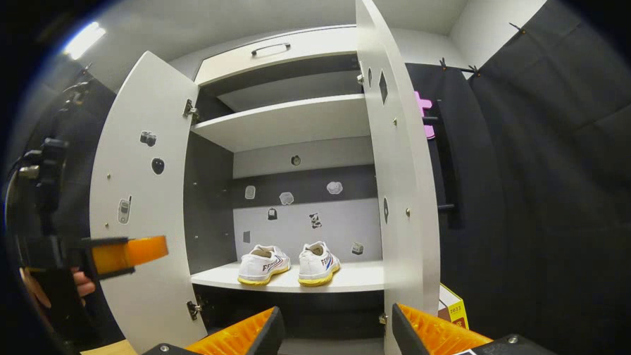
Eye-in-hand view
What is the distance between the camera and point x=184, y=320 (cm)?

38.4 cm

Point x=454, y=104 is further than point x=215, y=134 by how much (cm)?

26.5 cm

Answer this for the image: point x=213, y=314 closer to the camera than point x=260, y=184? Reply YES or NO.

YES

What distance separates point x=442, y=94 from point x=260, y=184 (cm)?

97.1 cm

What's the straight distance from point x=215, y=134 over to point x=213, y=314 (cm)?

61.7 cm

